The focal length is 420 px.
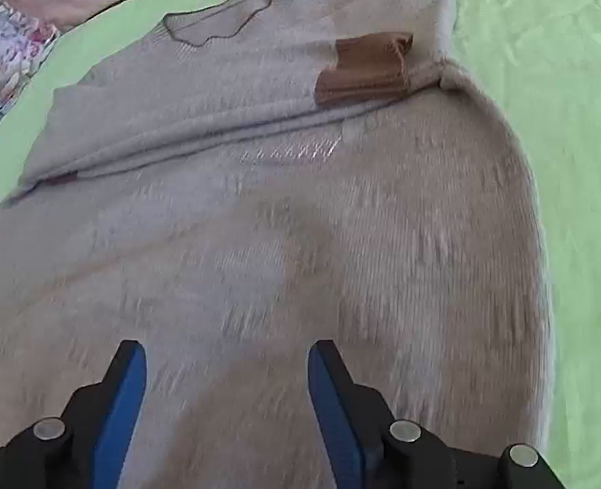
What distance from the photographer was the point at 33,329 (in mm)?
219

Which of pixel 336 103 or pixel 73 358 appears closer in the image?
pixel 73 358

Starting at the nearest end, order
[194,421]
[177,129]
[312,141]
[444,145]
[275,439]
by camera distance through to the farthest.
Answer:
1. [275,439]
2. [194,421]
3. [444,145]
4. [312,141]
5. [177,129]

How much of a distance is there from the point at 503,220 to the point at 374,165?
86 millimetres

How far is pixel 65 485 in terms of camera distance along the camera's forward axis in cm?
5.8

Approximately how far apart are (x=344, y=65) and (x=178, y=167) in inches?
5.52

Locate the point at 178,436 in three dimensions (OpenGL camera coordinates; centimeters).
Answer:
(-5.4, -9.0, -17.5)

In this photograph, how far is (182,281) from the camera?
0.219 metres

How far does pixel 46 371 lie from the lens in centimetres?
21.3

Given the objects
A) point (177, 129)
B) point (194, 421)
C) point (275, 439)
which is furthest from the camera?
point (177, 129)

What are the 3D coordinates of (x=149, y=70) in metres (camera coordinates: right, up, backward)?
(-0.160, 0.193, -0.410)

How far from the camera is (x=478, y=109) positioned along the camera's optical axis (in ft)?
0.672

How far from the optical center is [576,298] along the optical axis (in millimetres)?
137

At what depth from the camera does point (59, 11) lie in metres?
0.594

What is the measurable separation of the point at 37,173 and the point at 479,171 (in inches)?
15.53

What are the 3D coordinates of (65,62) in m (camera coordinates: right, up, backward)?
(-0.368, 0.299, -0.553)

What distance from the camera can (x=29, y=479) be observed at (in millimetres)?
54

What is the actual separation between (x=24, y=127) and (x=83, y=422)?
60.4 centimetres

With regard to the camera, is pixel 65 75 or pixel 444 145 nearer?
pixel 444 145

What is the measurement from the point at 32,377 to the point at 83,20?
0.675m

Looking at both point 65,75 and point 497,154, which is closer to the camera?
point 497,154

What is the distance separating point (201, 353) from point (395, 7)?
0.303 meters

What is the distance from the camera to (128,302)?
0.216 metres
